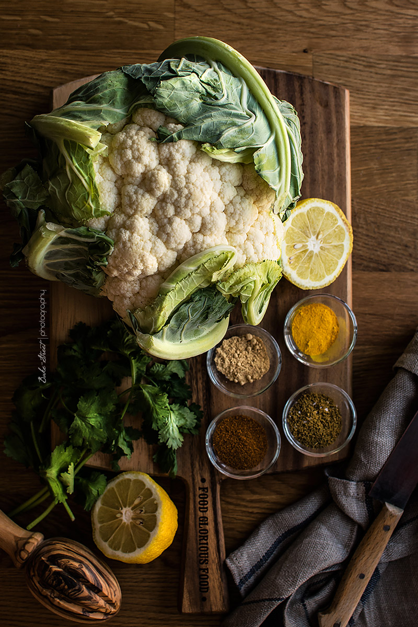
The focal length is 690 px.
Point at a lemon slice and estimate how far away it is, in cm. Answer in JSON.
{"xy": [134, 519], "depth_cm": 51.4}
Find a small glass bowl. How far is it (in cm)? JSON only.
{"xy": [345, 415], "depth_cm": 54.6}
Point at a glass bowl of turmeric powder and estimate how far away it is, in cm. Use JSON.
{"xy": [320, 330], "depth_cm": 53.9}
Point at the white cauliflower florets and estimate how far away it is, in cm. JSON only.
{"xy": [173, 208], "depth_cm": 44.3}
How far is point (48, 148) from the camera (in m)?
0.443
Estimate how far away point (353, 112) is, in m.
0.565
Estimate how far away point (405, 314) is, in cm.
56.2
